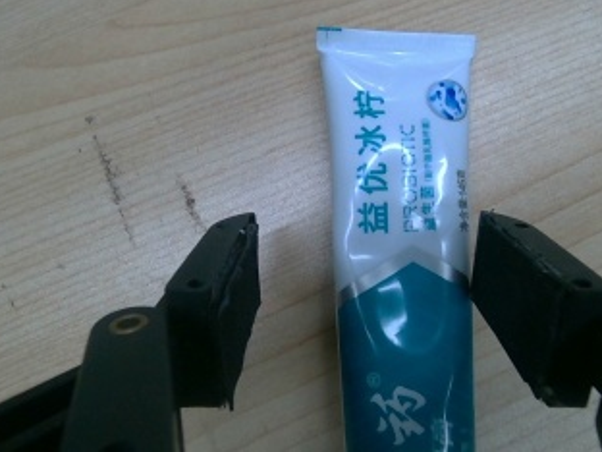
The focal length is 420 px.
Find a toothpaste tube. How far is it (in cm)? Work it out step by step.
Pixel: (394, 72)
Endpoints: (334, 239), (467, 239)
Size in the image = 467 - 334 = 133 px
Actual size ≈ 3.5 cm
Depth = focal length · actual size / size in the image = 420 · 3.5 / 133 = 11.1 cm
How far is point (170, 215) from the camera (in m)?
0.128
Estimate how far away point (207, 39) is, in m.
0.131
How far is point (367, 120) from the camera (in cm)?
11.2
